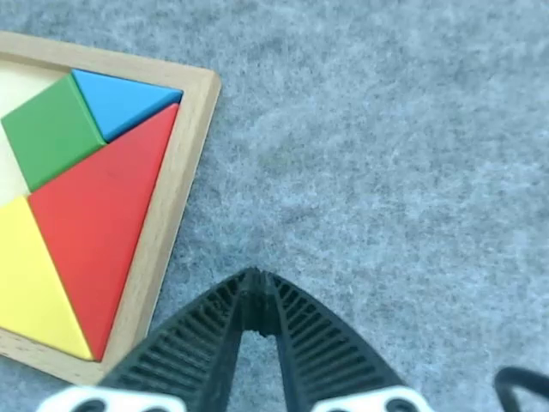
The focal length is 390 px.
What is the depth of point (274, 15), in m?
0.15
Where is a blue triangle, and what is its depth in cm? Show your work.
Pixel: (121, 103)
Edge pixels: (116, 137), (127, 80)
Size in pixels = sqrt((127 - 116)^2 + (137 - 80)^2) = 58 px
Real size: about 2.2 cm
Depth = focal length * real size / size in pixels = 390 * 2.2 / 58 = 14.8 cm
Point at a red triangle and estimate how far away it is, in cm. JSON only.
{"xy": [90, 210], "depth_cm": 13.9}
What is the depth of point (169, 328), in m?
0.09
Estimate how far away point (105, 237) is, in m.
0.14
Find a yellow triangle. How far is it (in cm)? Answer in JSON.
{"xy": [37, 312], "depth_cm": 13.7}
